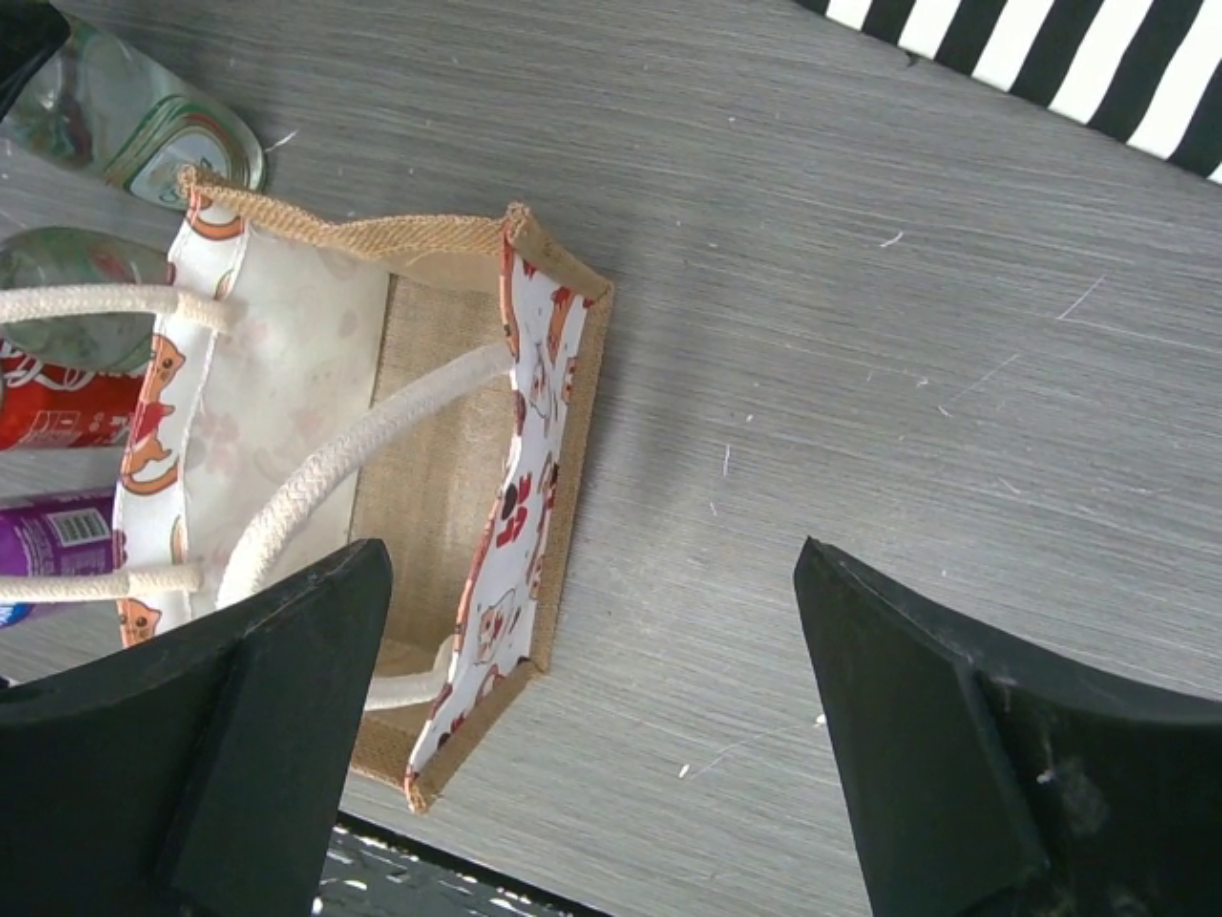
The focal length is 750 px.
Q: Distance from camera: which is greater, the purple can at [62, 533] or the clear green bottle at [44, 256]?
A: the purple can
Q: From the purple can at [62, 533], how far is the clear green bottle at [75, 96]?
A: roughly 8.2 inches
